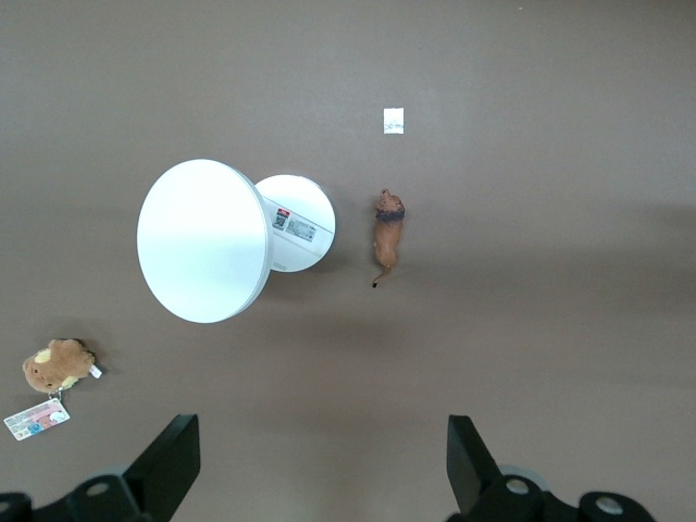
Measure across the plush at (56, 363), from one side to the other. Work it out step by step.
Physical span ≈ 5.8 cm
Edges: (46, 348), (72, 384)
Span in the image = √((72 − 46)² + (384 − 348)²) = 44 px
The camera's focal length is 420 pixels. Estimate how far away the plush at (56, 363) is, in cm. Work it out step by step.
Depth = focal length × physical span / span in the image = 420 × 5.8 / 44 = 55.4 cm
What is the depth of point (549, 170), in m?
0.53
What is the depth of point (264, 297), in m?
0.56
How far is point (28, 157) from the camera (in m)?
0.52
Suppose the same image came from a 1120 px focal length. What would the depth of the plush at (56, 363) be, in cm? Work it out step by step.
Depth = focal length × physical span / span in the image = 1120 × 5.8 / 44 = 147.6 cm
